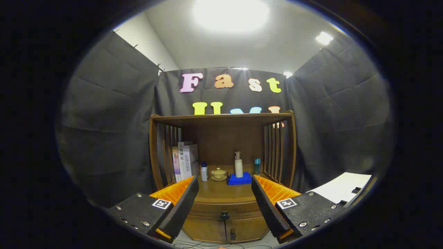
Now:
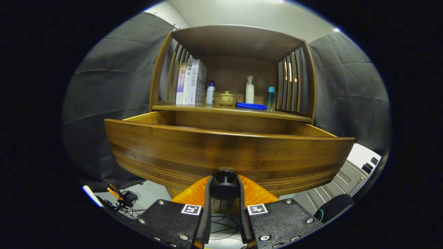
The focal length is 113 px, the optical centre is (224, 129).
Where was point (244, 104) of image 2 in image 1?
[234, 180]
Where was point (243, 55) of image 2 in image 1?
[229, 124]
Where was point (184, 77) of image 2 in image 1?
[178, 162]
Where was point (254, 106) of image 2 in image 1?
[243, 182]
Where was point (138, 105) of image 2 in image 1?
[138, 166]
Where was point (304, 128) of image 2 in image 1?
hidden
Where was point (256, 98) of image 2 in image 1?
[245, 167]
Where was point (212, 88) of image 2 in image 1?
[205, 168]
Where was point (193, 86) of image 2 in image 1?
[189, 170]
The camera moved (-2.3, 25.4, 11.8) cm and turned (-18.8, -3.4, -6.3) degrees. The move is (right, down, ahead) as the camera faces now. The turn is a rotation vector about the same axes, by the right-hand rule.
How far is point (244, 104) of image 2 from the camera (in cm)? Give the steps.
In image 1: (234, 180)
Lens distortion: too large to triangulate
Depth by eye ≈ 48.3 cm
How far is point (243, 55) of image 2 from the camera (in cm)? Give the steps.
In image 1: (229, 124)
Lens distortion: too large to triangulate
Depth by eye ≈ 52.0 cm
